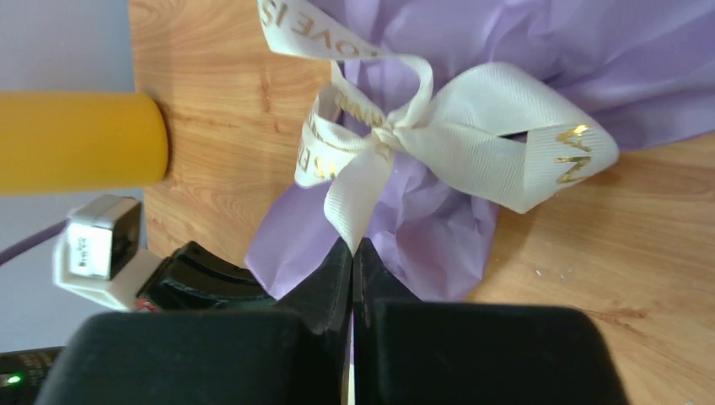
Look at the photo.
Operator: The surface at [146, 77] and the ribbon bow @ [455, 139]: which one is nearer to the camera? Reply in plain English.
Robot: Between the surface at [146, 77] and the ribbon bow @ [455, 139], the lens is nearest to the ribbon bow @ [455, 139].
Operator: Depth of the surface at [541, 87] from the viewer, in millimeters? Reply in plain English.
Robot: The z-distance from the camera to the surface at [541, 87] is 120 mm.
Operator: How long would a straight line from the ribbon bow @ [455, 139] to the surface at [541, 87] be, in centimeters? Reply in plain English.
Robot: The distance from the ribbon bow @ [455, 139] to the surface at [541, 87] is 3.3 cm.
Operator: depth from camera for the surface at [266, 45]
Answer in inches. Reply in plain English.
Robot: In this image, the depth of the surface at [266, 45] is roughly 11.7 in.
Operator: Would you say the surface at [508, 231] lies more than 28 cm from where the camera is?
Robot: no
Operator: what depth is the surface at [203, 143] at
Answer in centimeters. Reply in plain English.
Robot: The camera is separated from the surface at [203, 143] by 39.6 cm.
